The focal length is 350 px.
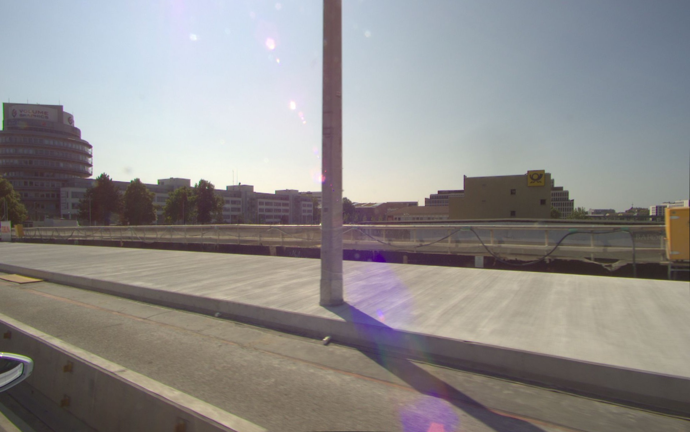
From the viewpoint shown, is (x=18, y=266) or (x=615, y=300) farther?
(x=18, y=266)

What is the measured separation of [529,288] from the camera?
6711mm

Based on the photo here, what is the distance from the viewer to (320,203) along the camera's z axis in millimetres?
5794

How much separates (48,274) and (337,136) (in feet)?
33.9

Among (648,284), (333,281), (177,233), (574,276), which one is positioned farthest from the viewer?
(177,233)

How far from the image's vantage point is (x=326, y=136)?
565cm

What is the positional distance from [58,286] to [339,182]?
28.2 feet

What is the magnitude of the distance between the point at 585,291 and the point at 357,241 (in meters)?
6.71

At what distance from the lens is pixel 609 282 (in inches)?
278

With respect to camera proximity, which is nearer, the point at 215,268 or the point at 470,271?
the point at 470,271

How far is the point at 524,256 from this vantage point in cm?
907

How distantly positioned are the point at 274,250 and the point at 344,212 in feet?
28.5

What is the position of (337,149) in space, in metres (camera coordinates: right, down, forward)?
(-0.12, -1.11, 5.64)

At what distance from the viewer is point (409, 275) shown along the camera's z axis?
27.1 ft

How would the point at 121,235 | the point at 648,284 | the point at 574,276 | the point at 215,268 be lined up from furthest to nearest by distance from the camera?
the point at 121,235
the point at 215,268
the point at 574,276
the point at 648,284

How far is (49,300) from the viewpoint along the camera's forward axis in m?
7.09

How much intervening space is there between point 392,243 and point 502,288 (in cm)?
461

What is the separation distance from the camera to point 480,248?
9.64 metres

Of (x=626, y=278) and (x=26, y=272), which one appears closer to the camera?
(x=626, y=278)

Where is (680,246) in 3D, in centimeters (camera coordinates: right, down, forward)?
(688, 47, 724)

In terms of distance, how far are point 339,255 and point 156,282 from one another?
492cm

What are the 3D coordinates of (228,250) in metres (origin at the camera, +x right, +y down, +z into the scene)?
(-5.06, 1.15, 15.24)

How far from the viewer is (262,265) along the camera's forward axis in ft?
34.4
